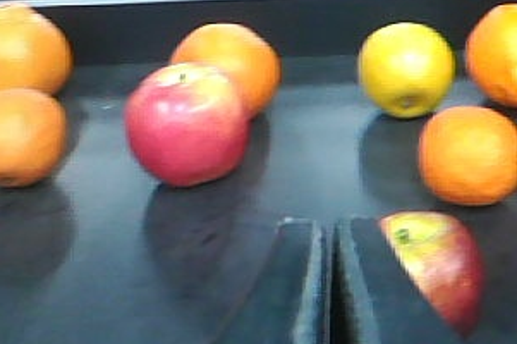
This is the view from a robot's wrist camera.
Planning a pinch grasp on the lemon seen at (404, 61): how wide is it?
3.3 inches

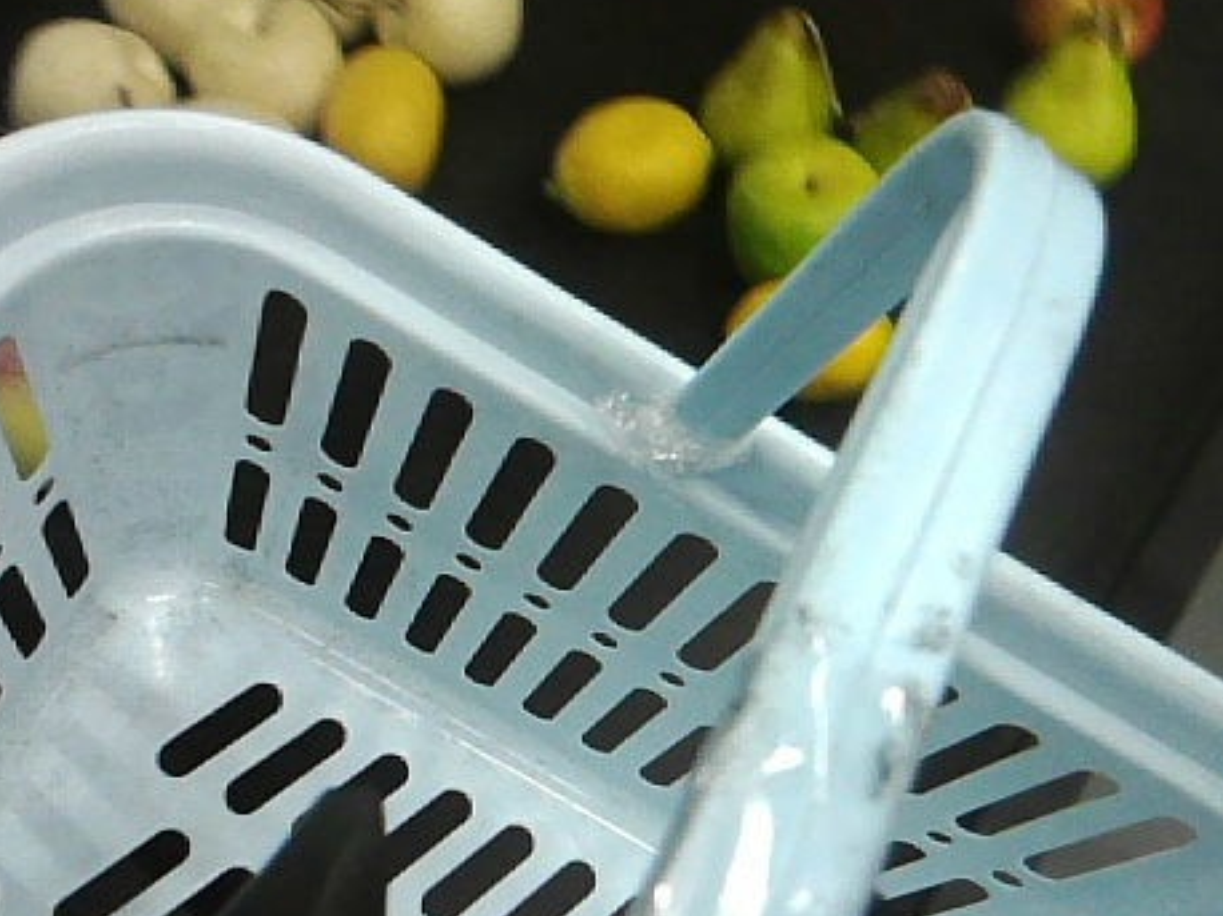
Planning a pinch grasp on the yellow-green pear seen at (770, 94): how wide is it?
2.7 inches

